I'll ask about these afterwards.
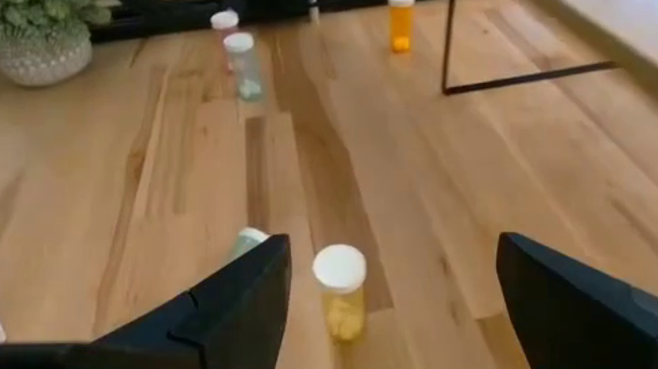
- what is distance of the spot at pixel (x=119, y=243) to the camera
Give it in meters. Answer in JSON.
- {"result_m": 0.329}
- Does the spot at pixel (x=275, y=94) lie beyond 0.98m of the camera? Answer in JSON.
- {"result": false}
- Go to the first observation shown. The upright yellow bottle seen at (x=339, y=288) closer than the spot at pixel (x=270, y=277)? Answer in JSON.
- {"result": false}
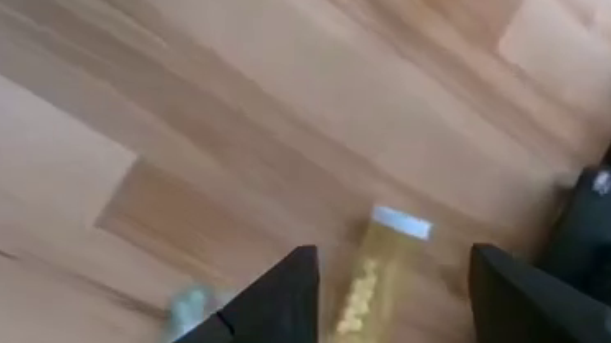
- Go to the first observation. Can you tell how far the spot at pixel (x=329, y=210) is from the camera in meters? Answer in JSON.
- {"result_m": 0.334}
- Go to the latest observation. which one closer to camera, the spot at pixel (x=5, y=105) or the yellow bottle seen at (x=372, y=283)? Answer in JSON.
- {"result": "spot at pixel (x=5, y=105)"}
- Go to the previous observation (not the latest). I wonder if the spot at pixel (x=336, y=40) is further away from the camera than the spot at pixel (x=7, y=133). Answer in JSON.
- {"result": true}
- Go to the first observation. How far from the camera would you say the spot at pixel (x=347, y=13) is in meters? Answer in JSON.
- {"result_m": 0.593}
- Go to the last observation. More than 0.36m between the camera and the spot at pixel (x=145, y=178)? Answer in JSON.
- {"result": false}
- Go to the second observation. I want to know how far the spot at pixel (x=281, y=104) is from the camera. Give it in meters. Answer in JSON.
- {"result_m": 0.236}
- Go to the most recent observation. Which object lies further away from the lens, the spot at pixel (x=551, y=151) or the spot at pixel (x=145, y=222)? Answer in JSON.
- {"result": "spot at pixel (x=551, y=151)"}
